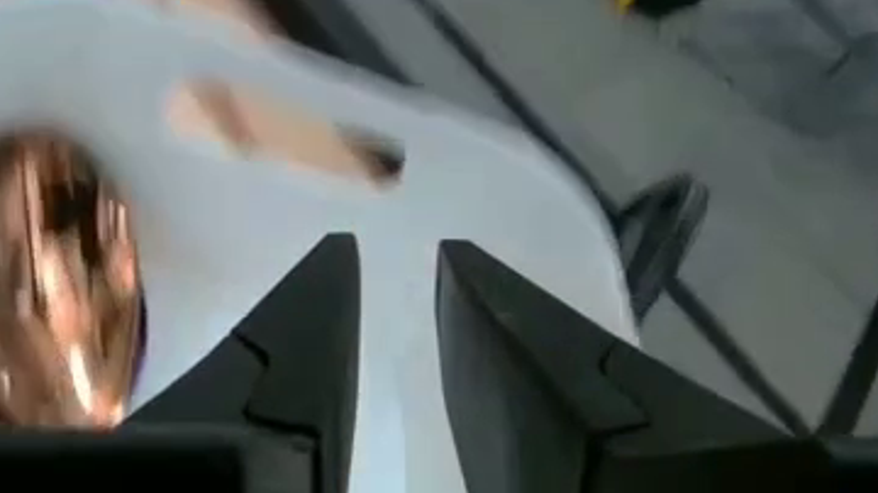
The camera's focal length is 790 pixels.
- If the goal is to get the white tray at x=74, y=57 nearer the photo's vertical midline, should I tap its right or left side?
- left
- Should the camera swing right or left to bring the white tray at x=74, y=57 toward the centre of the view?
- left
